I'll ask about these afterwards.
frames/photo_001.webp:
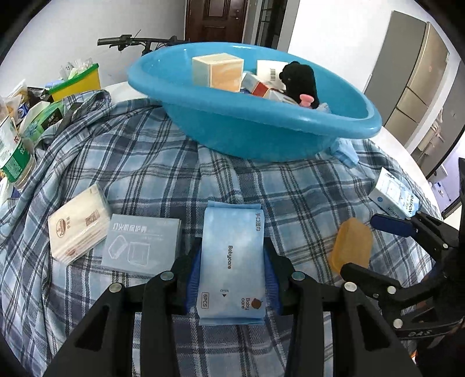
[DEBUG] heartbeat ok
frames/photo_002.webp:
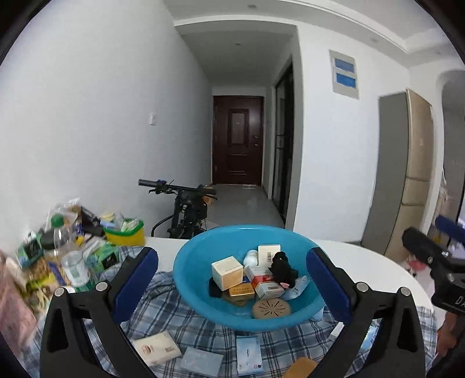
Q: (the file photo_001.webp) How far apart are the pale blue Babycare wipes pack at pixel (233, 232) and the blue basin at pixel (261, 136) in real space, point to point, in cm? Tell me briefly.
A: Estimated: 8.4 centimetres.
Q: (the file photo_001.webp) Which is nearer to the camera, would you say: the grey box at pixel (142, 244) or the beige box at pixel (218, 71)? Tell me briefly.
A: The grey box, it seems.
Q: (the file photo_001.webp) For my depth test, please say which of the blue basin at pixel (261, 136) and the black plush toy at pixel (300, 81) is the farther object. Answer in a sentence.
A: That's the black plush toy.
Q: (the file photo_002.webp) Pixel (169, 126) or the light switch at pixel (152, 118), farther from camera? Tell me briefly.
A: Pixel (169, 126), I'd say.
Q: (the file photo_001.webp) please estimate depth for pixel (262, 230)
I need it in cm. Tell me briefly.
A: 11.6 centimetres.
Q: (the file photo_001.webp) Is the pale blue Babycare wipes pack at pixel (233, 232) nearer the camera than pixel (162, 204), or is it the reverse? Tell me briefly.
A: the pale blue Babycare wipes pack at pixel (233, 232)
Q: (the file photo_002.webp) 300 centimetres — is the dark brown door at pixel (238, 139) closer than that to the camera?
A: no
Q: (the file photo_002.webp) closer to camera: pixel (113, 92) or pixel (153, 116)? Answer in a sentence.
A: It's pixel (113, 92).
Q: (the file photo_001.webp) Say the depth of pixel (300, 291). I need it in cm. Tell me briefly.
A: Roughly 6.8 centimetres from the viewpoint.
